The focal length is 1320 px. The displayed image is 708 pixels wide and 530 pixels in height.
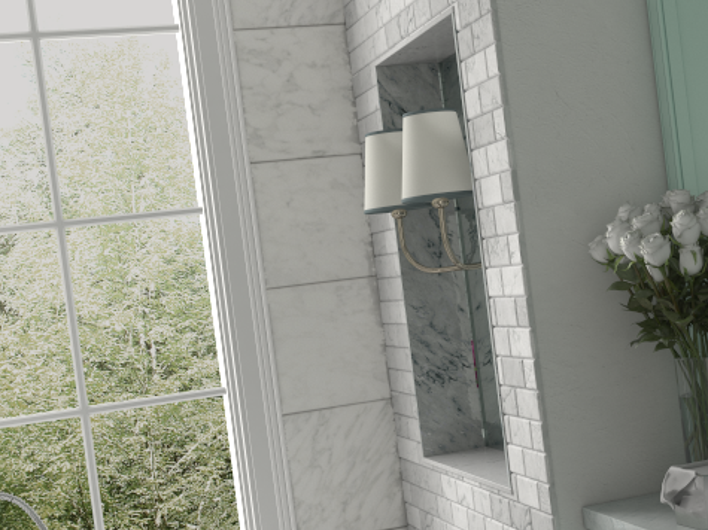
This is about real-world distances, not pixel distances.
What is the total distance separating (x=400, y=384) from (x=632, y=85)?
132cm

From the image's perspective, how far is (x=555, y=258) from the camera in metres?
2.77

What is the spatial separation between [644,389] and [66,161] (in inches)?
256

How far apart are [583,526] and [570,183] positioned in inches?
28.8

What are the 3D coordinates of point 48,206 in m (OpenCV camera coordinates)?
(-1.93, -0.37, 8.71)

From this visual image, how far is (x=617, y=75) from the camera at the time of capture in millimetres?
2818

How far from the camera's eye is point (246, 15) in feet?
12.7

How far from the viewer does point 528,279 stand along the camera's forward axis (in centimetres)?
275

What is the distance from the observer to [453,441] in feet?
12.0

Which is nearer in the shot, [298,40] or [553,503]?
[553,503]

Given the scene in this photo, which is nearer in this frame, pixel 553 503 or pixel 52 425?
pixel 553 503

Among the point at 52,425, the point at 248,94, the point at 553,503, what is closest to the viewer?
the point at 553,503

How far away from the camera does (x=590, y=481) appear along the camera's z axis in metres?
2.77

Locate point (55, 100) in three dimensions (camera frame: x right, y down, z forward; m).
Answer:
(-1.88, -1.05, 8.75)

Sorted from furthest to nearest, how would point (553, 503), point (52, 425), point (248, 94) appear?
point (52, 425)
point (248, 94)
point (553, 503)

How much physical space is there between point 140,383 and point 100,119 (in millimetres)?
1726

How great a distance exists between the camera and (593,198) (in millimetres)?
2796

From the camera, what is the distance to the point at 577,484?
276 centimetres

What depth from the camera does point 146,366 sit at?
8812 millimetres

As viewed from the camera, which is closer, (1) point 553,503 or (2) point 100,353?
(1) point 553,503

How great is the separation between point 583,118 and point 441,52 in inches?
32.4

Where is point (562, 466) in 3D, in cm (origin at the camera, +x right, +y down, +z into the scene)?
(44, 43, 276)

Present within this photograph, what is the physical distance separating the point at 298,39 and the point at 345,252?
632 millimetres
